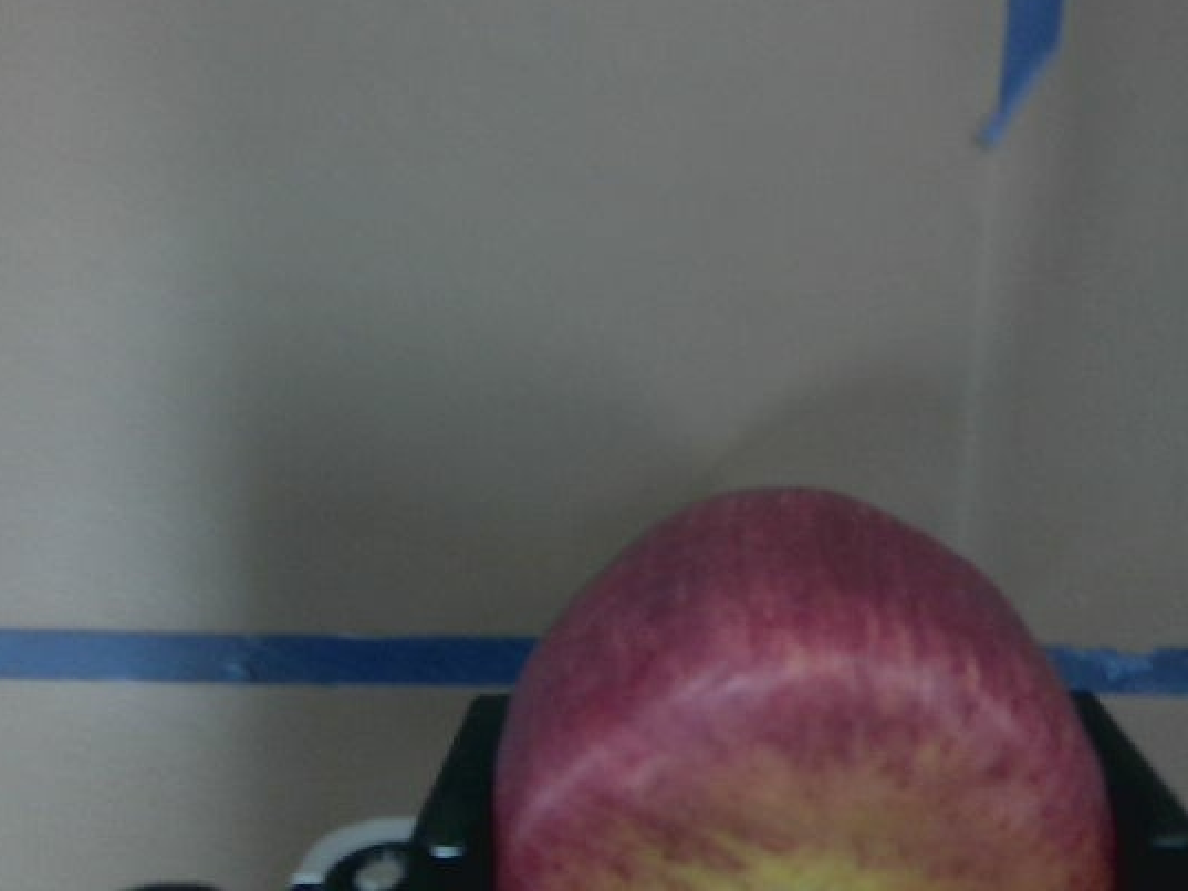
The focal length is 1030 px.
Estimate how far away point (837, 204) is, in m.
0.166
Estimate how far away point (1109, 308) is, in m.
0.169
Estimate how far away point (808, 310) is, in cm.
16.7
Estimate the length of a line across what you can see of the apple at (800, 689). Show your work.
True size ≈ 7.0 cm
Opposite edges: (516, 689), (1063, 689)
Size in the image = 1063 − 516 = 547 px
